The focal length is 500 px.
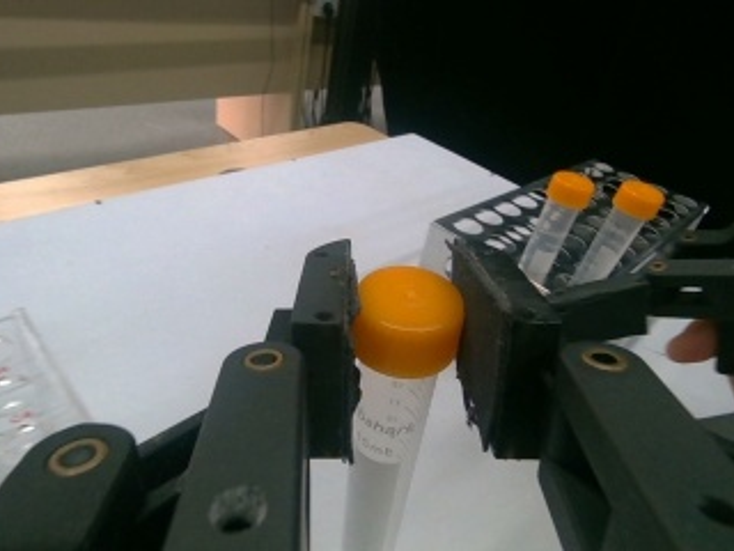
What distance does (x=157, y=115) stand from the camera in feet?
7.498

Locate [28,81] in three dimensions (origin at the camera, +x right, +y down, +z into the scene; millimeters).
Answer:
(-886, -508, 1264)

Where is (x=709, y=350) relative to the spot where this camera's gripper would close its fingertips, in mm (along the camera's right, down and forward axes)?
(128, 27, 86)

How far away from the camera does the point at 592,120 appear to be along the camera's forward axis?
1032 mm

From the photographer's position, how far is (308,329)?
0.079 metres

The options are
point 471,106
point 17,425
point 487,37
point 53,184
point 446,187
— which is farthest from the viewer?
point 471,106

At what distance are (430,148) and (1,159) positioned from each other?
70.67 inches

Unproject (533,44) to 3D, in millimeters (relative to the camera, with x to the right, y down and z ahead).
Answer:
(359, -499, 1085)

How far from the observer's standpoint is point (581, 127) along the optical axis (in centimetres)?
105.4

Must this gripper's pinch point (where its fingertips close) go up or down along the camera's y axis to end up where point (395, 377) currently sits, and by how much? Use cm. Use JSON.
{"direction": "down", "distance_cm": 1.8}

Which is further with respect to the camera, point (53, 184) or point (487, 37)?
point (487, 37)

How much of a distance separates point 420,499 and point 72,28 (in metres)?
1.500

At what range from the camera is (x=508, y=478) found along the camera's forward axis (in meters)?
0.256

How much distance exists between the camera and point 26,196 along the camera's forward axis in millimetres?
412

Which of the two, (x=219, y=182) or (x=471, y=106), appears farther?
(x=471, y=106)

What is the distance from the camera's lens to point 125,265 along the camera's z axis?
0.334m

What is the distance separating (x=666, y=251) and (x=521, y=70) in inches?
35.95

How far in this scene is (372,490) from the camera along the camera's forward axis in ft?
0.392

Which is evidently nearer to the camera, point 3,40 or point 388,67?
point 3,40

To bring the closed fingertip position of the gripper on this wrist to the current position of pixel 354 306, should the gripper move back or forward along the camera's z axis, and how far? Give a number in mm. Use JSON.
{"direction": "back", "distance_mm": 18}

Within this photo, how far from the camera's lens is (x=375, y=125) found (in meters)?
1.646

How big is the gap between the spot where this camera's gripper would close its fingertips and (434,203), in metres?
0.396

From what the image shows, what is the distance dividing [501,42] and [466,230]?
1010 millimetres

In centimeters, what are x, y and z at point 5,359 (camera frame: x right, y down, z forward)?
(-12.9, 3.0, 17.2)

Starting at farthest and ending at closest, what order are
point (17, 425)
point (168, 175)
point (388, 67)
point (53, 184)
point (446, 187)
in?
1. point (388, 67)
2. point (446, 187)
3. point (168, 175)
4. point (53, 184)
5. point (17, 425)

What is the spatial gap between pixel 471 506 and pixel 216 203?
30.8 cm

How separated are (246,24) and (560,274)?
62.05 inches
